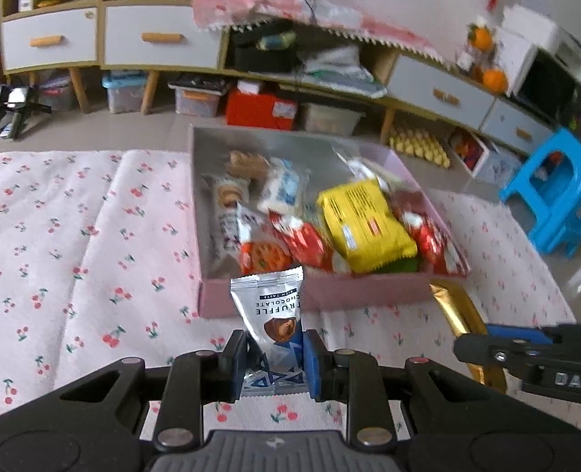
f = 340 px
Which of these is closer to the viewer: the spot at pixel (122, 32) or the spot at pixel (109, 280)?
the spot at pixel (109, 280)

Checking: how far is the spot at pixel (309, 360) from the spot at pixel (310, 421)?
~113 mm

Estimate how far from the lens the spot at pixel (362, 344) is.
~253 mm

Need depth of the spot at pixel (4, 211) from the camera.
~243 mm

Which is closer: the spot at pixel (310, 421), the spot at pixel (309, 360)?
the spot at pixel (309, 360)

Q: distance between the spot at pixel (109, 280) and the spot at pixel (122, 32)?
~902 mm

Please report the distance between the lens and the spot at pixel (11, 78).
~764 mm

